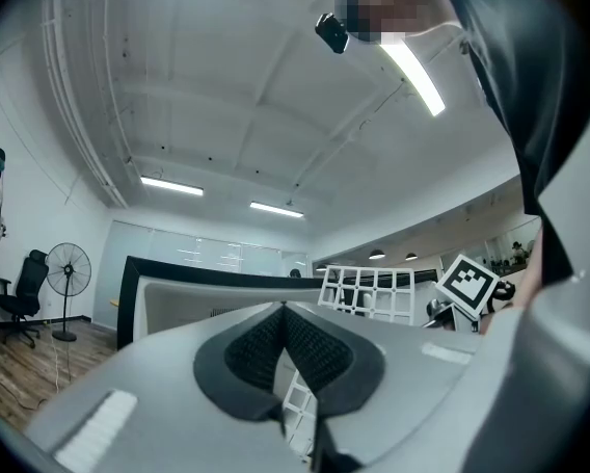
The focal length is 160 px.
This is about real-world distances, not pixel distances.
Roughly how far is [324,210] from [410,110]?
3.78m

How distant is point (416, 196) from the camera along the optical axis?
9.869ft

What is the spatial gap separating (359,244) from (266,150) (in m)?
3.32

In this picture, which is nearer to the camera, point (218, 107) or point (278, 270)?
point (218, 107)

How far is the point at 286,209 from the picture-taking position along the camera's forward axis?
11.975 ft

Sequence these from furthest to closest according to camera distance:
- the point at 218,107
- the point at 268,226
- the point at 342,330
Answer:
the point at 268,226 → the point at 218,107 → the point at 342,330

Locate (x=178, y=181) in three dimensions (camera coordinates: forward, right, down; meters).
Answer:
(3.419, -3.102, -1.446)

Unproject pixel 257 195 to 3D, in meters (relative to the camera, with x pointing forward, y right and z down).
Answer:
(4.367, -1.098, -1.175)

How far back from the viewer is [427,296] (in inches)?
16.29

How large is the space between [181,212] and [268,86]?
3.73 m

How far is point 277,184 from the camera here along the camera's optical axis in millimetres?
4074

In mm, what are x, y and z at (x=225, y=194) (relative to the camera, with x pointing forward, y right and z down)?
(4202, -1998, -1198)

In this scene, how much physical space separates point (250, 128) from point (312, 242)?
410.3cm

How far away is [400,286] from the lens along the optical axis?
401 millimetres

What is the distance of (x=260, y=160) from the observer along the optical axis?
3.34m

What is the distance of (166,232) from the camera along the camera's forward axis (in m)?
3.35

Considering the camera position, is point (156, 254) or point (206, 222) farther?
point (206, 222)

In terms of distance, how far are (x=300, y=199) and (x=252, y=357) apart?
4805 mm

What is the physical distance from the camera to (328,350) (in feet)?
0.23

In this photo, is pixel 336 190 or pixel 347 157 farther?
pixel 336 190

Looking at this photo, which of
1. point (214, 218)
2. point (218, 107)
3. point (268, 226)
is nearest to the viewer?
point (218, 107)

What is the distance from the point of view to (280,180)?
4002mm

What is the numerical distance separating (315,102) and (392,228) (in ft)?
10.30
